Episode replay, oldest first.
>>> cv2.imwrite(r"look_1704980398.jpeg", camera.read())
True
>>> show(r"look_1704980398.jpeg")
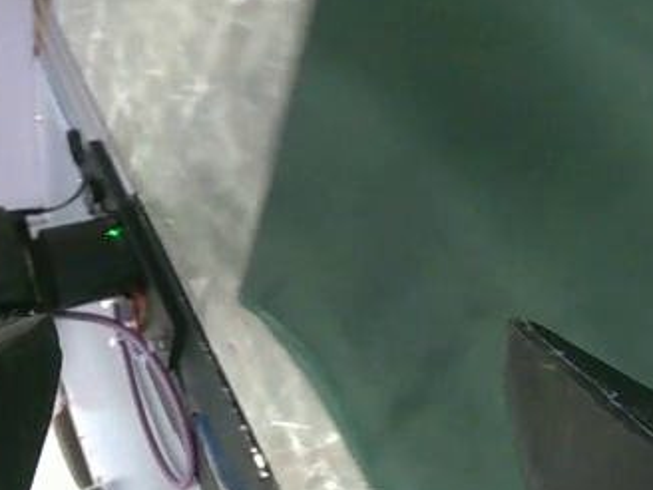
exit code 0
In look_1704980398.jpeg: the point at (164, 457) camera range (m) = 0.645
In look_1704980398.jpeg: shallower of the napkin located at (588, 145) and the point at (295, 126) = napkin located at (588, 145)
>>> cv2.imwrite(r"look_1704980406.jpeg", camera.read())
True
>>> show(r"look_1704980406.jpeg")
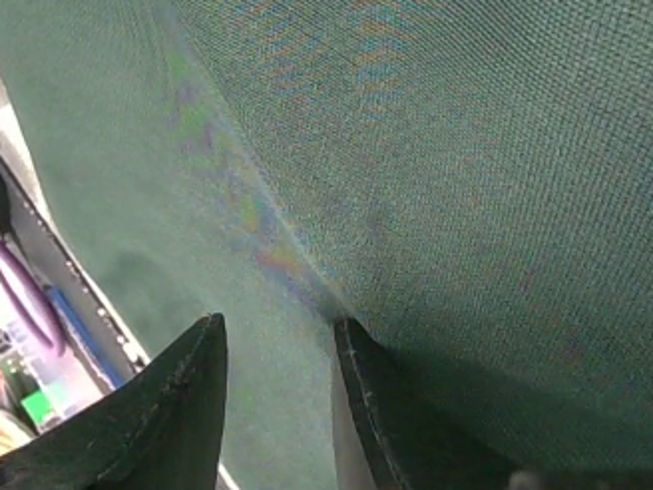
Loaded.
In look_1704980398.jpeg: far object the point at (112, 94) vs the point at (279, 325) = point at (112, 94)
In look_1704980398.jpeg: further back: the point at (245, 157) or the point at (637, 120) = point at (245, 157)
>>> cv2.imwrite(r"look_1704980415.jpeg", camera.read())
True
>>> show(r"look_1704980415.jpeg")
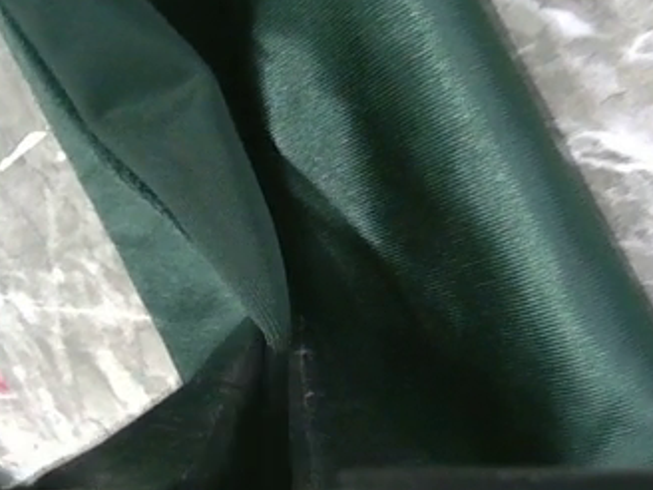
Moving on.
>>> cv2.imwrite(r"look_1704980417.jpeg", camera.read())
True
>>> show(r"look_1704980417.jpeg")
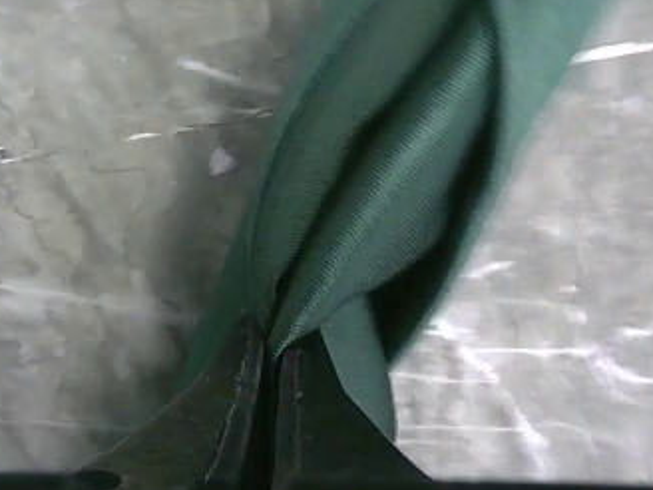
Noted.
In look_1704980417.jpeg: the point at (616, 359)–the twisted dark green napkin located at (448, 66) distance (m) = 0.152
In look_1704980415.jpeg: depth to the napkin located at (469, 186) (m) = 0.134
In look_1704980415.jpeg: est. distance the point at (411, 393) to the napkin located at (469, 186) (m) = 0.044
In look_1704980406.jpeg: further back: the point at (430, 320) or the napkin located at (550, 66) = point at (430, 320)
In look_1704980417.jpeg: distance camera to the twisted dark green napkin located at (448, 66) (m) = 0.143
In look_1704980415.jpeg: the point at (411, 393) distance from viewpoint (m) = 0.153
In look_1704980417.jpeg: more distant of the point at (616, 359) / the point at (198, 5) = point at (616, 359)
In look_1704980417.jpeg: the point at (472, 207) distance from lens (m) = 0.154
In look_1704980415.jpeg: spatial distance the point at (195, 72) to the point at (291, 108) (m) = 0.021
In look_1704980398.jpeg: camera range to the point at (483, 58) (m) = 0.226
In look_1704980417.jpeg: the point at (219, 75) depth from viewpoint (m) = 0.166
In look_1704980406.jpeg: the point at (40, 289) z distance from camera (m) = 0.426
